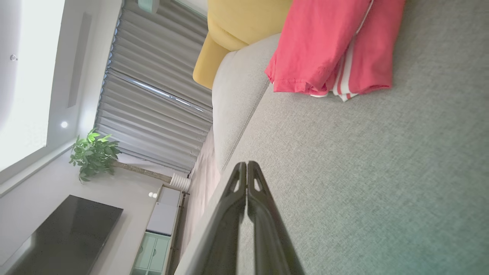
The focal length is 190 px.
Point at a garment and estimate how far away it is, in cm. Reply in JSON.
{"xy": [332, 45], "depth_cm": 15.8}
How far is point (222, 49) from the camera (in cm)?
246.6
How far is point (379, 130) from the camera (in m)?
0.14
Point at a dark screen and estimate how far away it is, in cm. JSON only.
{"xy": [60, 229], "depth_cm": 206.1}
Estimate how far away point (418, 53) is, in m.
0.13
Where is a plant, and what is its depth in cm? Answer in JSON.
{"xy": [93, 154], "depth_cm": 285.2}
